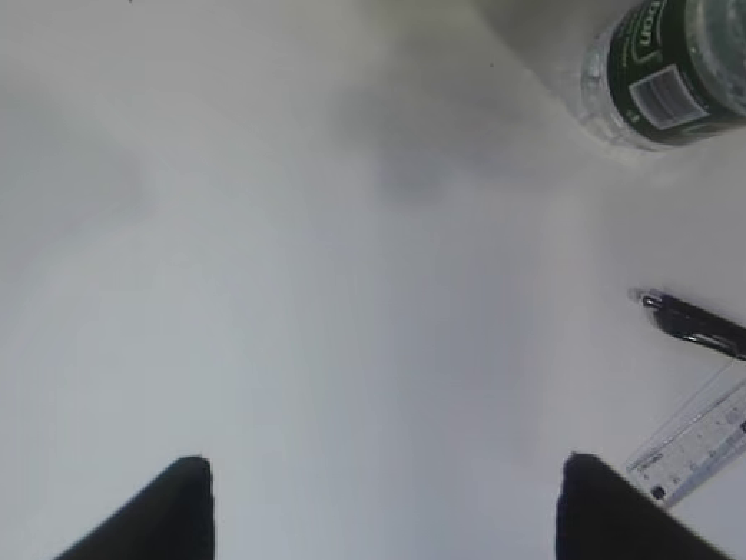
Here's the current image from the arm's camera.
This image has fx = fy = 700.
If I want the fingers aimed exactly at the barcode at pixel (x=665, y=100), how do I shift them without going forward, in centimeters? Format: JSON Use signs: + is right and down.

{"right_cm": 10.1, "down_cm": -5.5}

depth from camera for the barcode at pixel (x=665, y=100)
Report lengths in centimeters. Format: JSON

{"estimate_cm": 25.3}

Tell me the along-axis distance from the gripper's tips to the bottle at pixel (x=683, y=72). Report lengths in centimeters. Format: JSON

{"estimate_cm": 15.0}

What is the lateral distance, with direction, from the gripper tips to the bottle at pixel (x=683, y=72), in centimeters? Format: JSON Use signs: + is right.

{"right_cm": 10.0}

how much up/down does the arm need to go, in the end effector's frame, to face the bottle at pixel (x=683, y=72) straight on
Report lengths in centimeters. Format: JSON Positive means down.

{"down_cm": -6.5}

